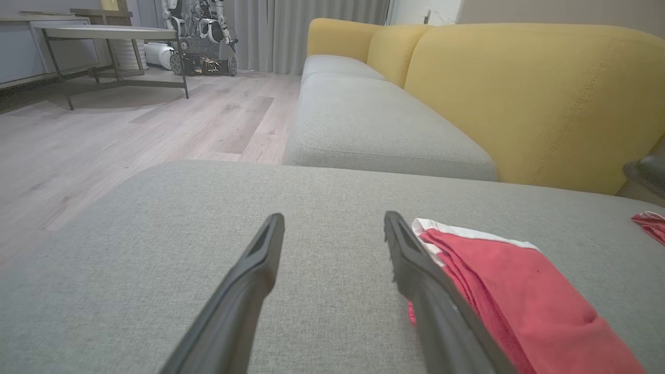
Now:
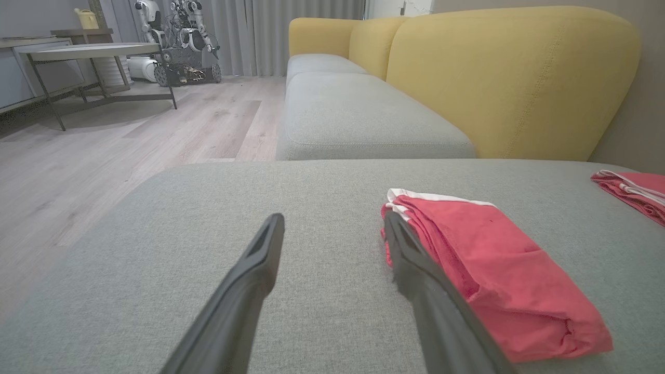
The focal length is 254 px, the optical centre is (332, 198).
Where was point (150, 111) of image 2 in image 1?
[161, 98]
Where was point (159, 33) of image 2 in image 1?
[178, 21]
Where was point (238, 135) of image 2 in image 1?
[246, 131]
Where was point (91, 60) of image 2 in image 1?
[107, 41]
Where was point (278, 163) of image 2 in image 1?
[284, 168]
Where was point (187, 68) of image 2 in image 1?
[203, 59]
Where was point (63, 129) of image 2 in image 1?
[71, 108]
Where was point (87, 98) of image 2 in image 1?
[100, 80]
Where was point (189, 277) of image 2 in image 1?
[159, 308]
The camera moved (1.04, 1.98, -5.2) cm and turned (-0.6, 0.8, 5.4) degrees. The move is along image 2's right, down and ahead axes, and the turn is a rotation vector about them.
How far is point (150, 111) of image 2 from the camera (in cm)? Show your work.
Match in image 1: (161, 98)
Lens distortion: small
Without the rotation = (161, 98) rotated by (0.6, -0.8, -5.4) degrees = (146, 111)
Parallax in x = 146 - 150 = -4 px, too small to triangulate
Depth: about 194.4 cm
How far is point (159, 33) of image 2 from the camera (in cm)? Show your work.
Match in image 1: (178, 21)
Lens distortion: too large to triangulate
Depth: about 281.4 cm
